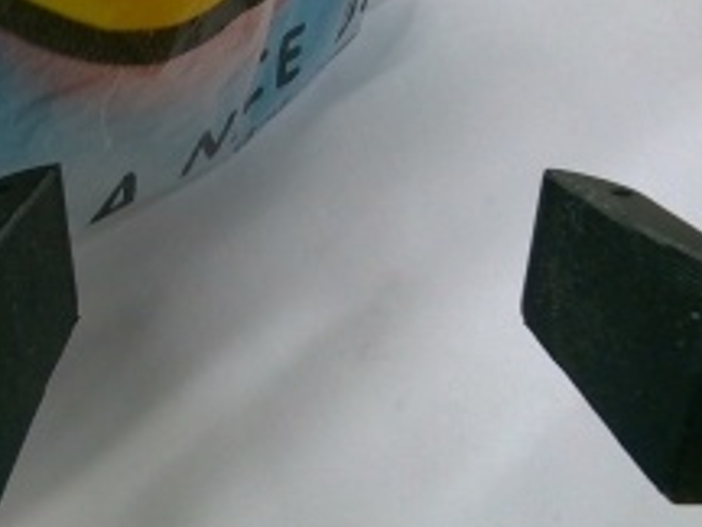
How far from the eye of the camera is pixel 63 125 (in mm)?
107

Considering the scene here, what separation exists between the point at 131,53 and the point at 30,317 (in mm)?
49

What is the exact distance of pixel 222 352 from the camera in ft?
0.53

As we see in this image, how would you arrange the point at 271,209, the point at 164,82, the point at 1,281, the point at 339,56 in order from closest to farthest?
the point at 1,281, the point at 164,82, the point at 271,209, the point at 339,56

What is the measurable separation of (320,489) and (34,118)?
0.304ft

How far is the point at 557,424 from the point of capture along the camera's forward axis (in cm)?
16.4

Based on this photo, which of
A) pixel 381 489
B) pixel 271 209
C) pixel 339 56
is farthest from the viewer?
pixel 339 56

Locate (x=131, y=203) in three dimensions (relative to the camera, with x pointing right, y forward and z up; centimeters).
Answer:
(-4.9, 15.1, 1.3)

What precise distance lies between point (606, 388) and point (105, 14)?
8.9 cm

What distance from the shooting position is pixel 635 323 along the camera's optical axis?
0.09 meters

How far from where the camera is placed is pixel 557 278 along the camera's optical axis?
0.11 metres

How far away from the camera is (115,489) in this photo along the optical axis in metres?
0.14

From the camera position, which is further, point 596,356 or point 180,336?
point 180,336

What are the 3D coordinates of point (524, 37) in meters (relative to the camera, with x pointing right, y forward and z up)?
(0.055, 0.235, 0.073)

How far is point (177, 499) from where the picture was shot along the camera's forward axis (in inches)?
5.58

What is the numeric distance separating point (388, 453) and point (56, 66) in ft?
0.34

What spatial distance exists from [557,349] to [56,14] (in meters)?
0.09

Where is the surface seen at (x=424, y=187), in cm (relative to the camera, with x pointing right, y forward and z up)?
(1.9, 19.5, 2.1)

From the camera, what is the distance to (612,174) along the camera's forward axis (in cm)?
20.6

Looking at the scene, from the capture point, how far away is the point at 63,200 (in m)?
0.10

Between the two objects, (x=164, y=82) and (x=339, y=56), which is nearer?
(x=164, y=82)

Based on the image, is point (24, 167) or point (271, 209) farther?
point (271, 209)

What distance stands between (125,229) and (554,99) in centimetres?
13.3
